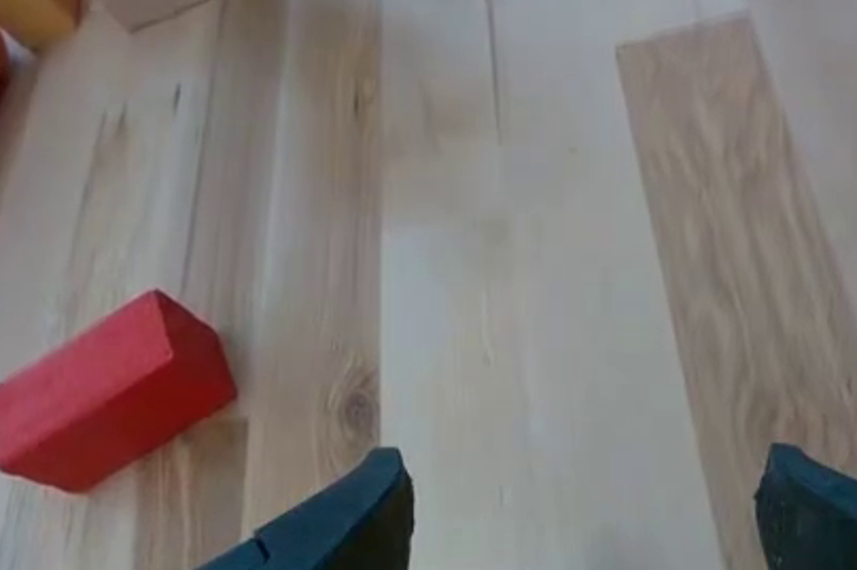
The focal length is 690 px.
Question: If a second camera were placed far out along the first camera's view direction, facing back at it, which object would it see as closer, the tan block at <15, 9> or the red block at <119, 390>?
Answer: the tan block

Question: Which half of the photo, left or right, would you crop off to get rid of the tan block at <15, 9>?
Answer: left

